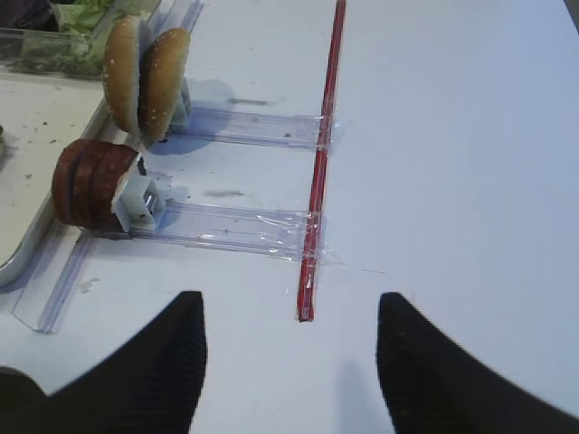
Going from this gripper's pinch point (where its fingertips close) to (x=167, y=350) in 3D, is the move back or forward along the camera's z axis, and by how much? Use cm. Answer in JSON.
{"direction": "back", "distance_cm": 3.1}

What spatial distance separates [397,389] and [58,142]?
37.6 cm

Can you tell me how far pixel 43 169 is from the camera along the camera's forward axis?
0.37 m

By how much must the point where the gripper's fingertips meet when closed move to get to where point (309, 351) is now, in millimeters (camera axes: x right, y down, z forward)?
(12, 62, 164)

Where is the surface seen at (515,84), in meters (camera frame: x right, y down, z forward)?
(0.220, -0.117, 0.439)

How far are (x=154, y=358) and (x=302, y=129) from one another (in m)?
0.33

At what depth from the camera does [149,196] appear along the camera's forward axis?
1.019ft

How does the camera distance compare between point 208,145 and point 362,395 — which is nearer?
point 362,395

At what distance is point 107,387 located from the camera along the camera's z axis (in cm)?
7.4

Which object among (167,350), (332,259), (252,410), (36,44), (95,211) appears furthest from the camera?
(36,44)

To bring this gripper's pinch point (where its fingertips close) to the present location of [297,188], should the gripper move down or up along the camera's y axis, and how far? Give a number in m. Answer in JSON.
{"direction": "up", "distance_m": 0.045}

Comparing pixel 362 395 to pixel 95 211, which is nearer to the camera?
pixel 362 395

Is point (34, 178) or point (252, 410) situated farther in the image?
point (34, 178)

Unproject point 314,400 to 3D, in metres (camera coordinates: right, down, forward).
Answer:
(0.013, 0.118, 0.266)

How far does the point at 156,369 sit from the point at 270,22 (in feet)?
1.58

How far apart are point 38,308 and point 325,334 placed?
7.59 inches

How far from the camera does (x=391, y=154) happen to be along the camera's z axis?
0.38 metres

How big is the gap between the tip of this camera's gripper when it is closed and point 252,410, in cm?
17.0

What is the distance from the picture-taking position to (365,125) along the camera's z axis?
0.40 metres

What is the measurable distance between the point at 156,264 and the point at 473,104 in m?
0.32

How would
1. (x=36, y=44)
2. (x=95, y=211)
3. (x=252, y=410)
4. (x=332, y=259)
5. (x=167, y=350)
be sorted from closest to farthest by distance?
(x=167, y=350) → (x=252, y=410) → (x=95, y=211) → (x=332, y=259) → (x=36, y=44)

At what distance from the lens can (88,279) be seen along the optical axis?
31.2 centimetres

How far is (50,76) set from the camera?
438 millimetres

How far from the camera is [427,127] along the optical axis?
40.2 cm

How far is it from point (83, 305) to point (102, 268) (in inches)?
1.12

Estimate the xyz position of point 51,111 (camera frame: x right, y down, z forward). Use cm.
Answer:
(-22.1, -8.4, 40.8)

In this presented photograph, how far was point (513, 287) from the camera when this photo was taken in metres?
0.31
